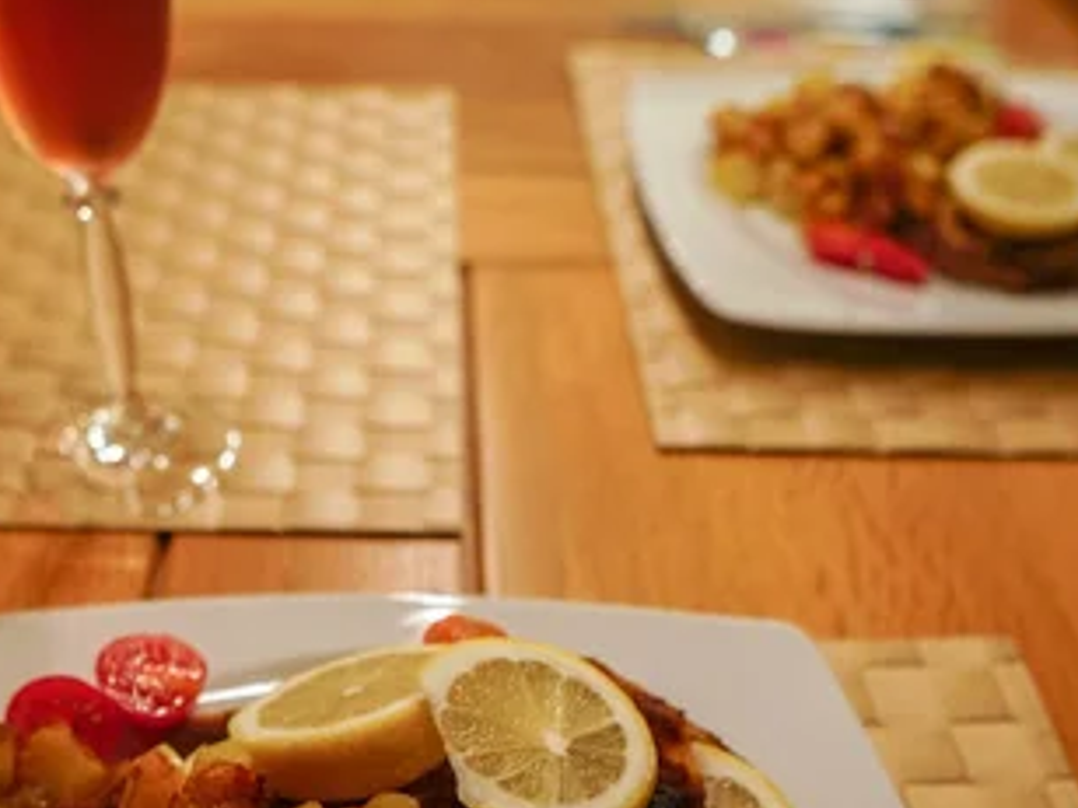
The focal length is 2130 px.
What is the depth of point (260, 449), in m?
0.57
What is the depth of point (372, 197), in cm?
70.6
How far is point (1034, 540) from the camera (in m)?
0.54
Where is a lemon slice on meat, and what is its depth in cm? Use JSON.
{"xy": [544, 746], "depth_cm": 40.9}
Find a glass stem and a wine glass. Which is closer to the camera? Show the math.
Glass stem: pixel (106, 285), depth ≈ 56.8 cm
Wine glass: pixel (64, 12), depth ≈ 50.7 cm
Comparison: 50.7 < 56.8
Closer to the camera: wine glass
